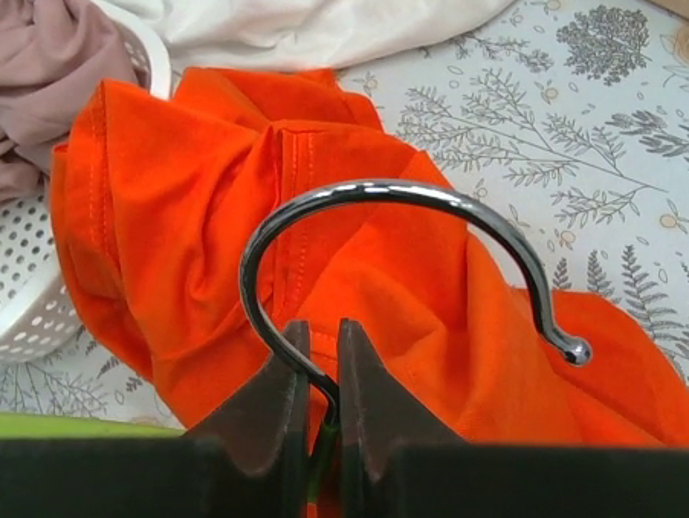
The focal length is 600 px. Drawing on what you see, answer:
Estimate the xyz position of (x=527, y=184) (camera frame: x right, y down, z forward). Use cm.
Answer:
(11.1, -4.5, 36.4)

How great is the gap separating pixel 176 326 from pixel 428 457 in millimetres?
257

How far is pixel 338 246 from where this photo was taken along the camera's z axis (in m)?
0.28

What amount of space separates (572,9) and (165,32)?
11.06 inches

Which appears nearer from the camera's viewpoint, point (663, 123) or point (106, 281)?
point (106, 281)

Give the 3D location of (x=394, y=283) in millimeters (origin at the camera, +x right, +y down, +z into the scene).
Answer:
(22, 11, 262)

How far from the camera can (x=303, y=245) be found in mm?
279

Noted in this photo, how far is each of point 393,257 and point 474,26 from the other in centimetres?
20.9

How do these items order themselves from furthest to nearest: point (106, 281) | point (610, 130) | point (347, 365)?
point (610, 130) > point (106, 281) > point (347, 365)

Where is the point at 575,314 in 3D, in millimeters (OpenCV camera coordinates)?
(118, 28, 310)

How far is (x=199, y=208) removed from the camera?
27.9 cm

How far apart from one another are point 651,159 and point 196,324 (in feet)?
0.91

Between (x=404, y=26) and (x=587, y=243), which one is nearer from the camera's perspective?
(x=587, y=243)

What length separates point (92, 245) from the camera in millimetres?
276

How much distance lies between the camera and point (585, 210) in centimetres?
35.3

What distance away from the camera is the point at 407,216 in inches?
10.83

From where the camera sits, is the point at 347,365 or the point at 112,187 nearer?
the point at 347,365

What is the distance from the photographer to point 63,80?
34.0 cm

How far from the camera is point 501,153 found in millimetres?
374

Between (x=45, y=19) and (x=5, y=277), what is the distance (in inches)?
6.64

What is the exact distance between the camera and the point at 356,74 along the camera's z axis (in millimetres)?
413

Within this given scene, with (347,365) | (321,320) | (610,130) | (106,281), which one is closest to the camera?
(347,365)

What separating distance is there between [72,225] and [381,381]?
222mm
